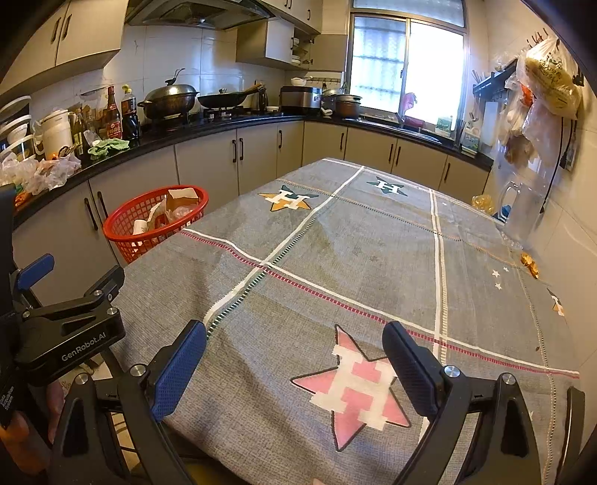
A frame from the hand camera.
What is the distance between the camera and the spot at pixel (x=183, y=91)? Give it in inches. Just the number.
32.3
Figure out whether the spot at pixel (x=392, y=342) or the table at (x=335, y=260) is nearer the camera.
spot at pixel (x=392, y=342)
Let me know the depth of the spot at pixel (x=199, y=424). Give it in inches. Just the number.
4.6
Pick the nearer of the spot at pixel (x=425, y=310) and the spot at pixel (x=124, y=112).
spot at pixel (x=425, y=310)
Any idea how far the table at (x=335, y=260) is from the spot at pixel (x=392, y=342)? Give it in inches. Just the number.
7.2
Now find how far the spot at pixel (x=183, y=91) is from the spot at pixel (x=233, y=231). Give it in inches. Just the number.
41.8
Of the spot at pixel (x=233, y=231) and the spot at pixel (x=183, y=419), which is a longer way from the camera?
spot at pixel (x=233, y=231)
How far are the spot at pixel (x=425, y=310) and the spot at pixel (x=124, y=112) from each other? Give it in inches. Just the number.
47.6
